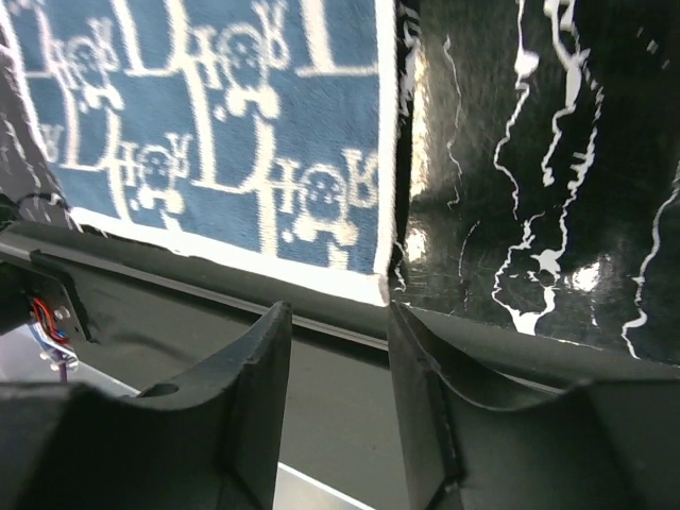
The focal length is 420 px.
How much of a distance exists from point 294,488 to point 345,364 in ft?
0.496

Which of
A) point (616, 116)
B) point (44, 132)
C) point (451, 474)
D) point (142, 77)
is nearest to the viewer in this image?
point (451, 474)

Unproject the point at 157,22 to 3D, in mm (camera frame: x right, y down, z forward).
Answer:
(-90, -115, 199)

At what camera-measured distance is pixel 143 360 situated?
0.358 m

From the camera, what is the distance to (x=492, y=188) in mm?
154

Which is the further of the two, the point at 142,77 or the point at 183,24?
the point at 142,77

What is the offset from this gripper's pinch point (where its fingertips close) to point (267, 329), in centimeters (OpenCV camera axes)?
(-2.0, 0.0, -3.4)

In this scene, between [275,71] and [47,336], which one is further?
[47,336]

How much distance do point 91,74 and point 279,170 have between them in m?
0.142

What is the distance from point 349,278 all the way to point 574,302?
96 mm

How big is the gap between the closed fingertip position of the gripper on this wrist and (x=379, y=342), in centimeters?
7.3

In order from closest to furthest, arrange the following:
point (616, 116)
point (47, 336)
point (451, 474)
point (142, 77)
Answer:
point (451, 474) → point (616, 116) → point (142, 77) → point (47, 336)

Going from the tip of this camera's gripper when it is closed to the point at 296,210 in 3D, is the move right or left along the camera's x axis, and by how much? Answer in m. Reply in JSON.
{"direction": "left", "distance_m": 0.021}

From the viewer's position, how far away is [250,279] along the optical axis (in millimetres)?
247

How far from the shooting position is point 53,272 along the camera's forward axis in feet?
1.239

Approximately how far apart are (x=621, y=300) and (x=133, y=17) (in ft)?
0.829

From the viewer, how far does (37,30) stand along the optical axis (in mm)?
252

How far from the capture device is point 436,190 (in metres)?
0.165

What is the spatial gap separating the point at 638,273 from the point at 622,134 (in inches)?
1.88

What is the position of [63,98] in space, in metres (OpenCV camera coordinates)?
(-0.181, -0.104, 0.265)

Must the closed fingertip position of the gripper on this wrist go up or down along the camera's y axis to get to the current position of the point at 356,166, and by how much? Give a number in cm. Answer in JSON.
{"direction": "up", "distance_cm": 5.9}

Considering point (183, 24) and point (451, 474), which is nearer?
point (451, 474)

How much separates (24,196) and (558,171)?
1.355ft

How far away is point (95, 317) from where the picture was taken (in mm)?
378

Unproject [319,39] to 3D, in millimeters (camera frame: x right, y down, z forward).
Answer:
(-10, -87, 163)

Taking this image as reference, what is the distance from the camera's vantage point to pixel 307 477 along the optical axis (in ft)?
0.976

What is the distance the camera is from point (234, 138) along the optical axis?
206 mm
